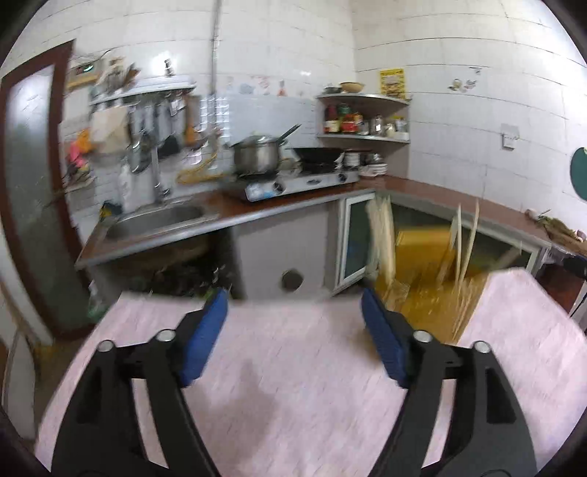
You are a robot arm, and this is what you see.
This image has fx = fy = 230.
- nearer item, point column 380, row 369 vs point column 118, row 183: point column 380, row 369
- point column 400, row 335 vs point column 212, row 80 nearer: point column 400, row 335
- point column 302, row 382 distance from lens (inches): 9.6
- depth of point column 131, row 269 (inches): 27.0
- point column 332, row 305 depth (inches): 15.0
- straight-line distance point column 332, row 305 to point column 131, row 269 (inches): 29.2
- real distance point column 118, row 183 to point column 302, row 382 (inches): 49.7
